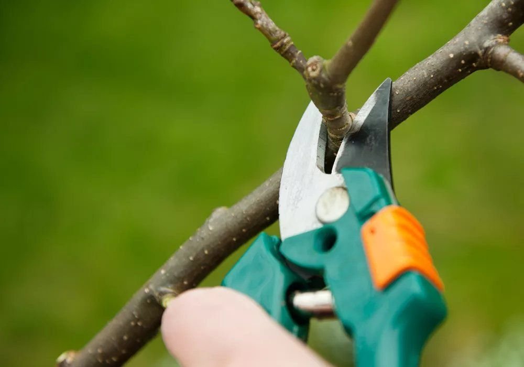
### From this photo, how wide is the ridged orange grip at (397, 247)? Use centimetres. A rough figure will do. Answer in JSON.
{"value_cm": 2}

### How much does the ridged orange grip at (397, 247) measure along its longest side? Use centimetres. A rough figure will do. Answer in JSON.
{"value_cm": 3}

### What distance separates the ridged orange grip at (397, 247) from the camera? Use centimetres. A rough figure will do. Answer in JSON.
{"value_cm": 28}

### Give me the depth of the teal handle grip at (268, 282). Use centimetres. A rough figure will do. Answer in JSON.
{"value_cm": 32}

